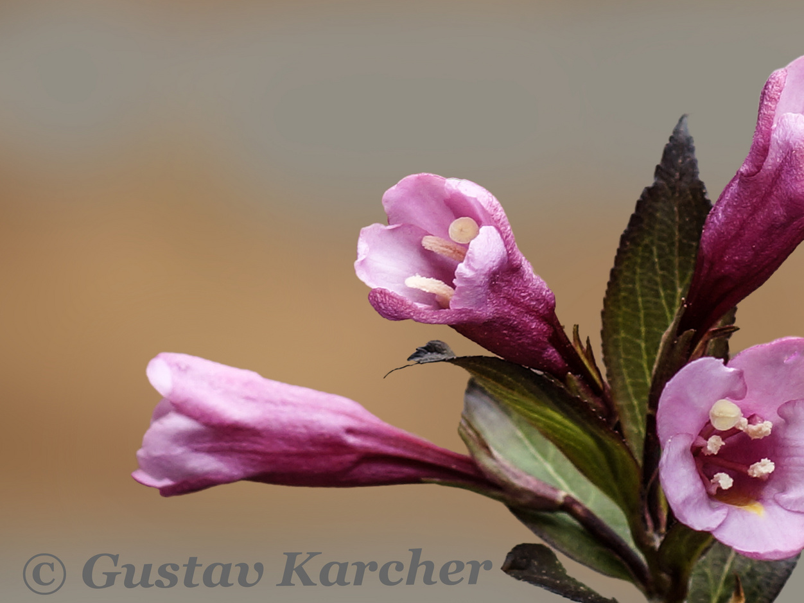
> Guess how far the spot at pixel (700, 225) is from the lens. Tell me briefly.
About 120 millimetres from the camera.
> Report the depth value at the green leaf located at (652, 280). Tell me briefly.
121 millimetres or so.
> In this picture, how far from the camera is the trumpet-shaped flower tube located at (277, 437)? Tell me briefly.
Maybe 115 millimetres.
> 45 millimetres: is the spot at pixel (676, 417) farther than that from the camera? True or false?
True
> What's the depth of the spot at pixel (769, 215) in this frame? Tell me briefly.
About 113 millimetres from the camera.
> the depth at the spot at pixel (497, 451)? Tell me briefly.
The camera is 124 millimetres from the spot at pixel (497, 451).
